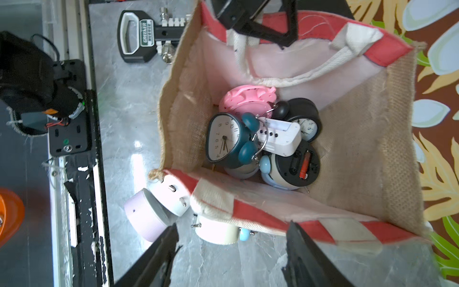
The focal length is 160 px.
To get to the pink plastic clock at (247, 98), does the teal alarm clock at (232, 148) need to travel up or down in the frame?
Up.
Which lateral direction decreases the gripper's distance from the pink plastic clock at (247, 98)?
Right.
